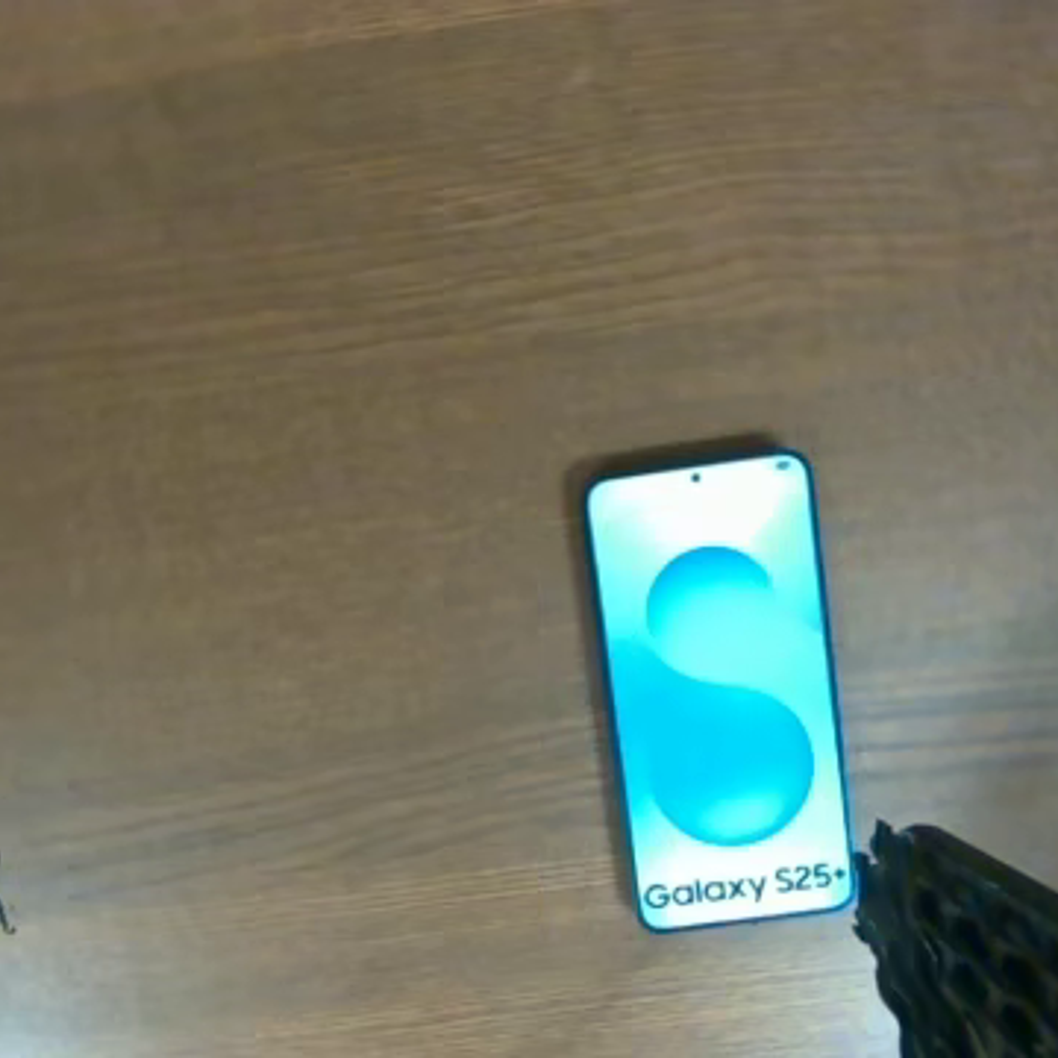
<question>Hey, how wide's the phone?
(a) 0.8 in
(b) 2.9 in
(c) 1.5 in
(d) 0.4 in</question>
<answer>b</answer>
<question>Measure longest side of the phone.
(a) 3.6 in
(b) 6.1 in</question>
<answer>b</answer>
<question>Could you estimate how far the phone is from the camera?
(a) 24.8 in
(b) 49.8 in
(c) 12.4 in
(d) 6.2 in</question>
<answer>c</answer>
